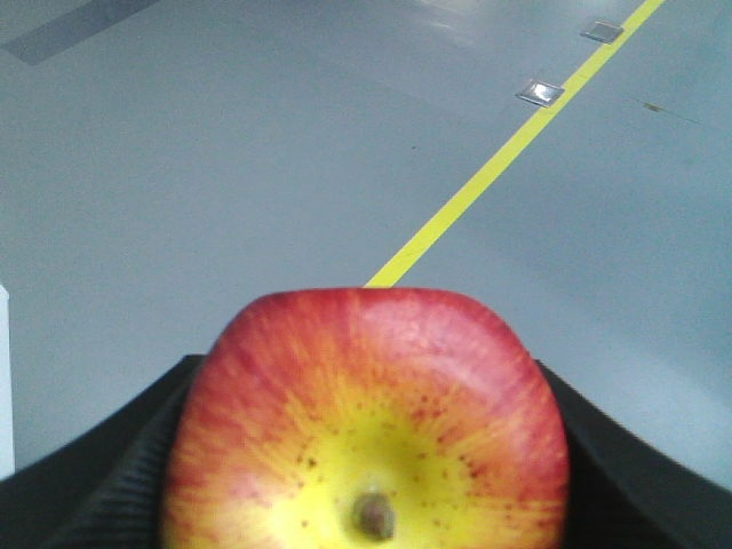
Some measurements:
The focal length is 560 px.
- the spot at pixel (142, 108) camera depth (feet): 6
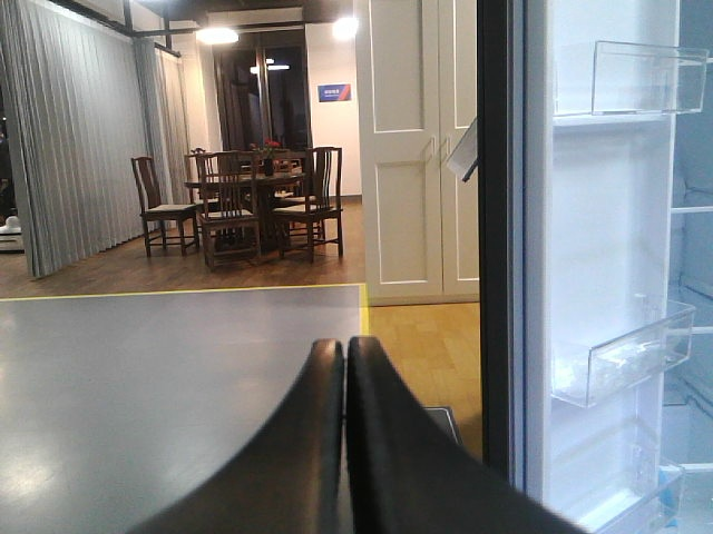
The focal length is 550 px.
- the spot at pixel (421, 315) camera depth (feet): 9
